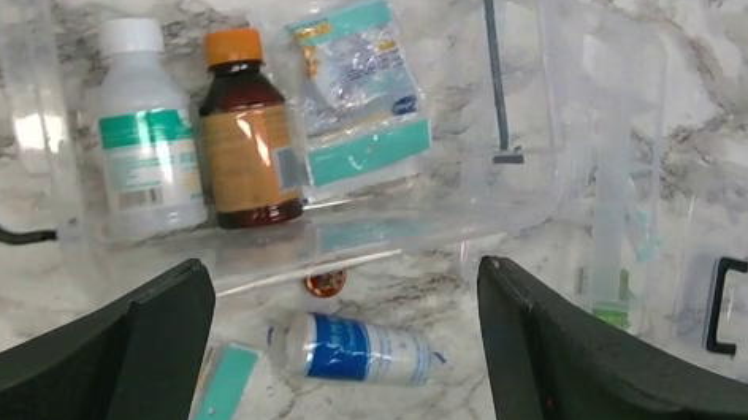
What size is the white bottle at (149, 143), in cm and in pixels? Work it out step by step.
Real size ≈ 10.1 cm
Endpoints: (137, 17), (159, 233)
Size in pixels = √((159 - 137)² + (233 - 17)²) = 217 px
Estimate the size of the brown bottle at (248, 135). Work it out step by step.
Real size ≈ 9.8 cm
Endpoints: (230, 30), (264, 224)
Size in pixels = √((264 - 230)² + (224 - 30)²) = 197 px
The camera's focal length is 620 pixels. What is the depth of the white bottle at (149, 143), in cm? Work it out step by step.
Depth = focal length · real size / size in pixels = 620 · 10.1 / 217 = 28.9 cm
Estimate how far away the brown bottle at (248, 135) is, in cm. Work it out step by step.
Depth = focal length · real size / size in pixels = 620 · 9.8 / 197 = 30.8 cm
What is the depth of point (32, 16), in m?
0.203
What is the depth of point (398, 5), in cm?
38.8
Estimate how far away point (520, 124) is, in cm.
31.8
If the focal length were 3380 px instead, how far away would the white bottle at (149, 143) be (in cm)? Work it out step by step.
Depth = focal length · real size / size in pixels = 3380 · 10.1 / 217 = 157.3 cm
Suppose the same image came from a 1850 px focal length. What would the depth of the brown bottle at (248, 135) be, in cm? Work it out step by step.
Depth = focal length · real size / size in pixels = 1850 · 9.8 / 197 = 92.0 cm
